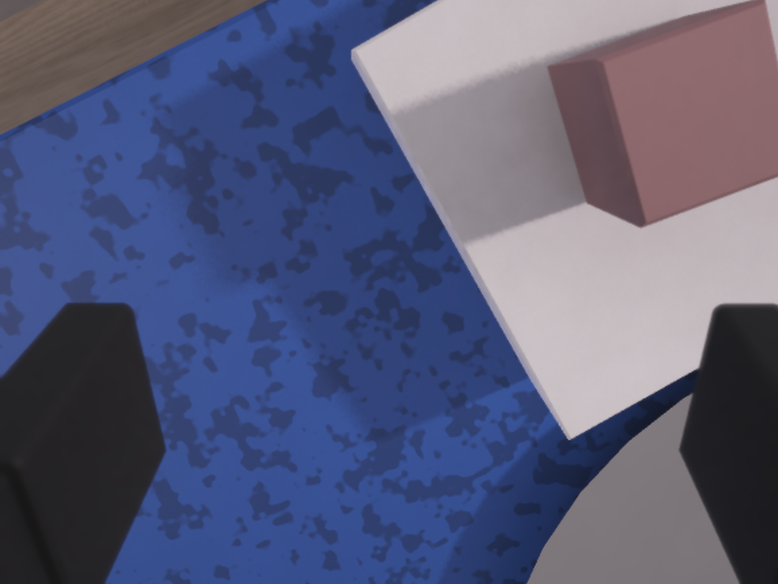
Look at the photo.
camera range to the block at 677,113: 131 mm
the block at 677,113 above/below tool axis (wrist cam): 23 mm up
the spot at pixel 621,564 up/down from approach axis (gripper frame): 145 mm down
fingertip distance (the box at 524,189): 82 mm
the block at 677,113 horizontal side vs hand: right
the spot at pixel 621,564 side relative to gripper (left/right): right
